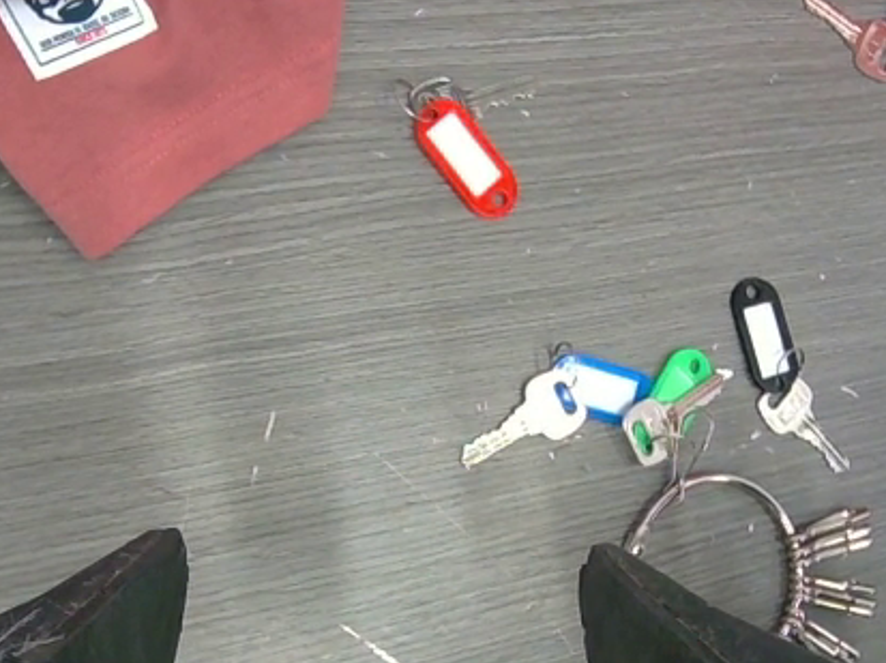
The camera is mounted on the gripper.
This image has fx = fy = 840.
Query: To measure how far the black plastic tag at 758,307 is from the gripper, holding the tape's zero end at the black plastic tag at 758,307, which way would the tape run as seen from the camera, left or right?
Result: left
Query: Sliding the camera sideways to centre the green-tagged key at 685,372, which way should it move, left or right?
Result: right
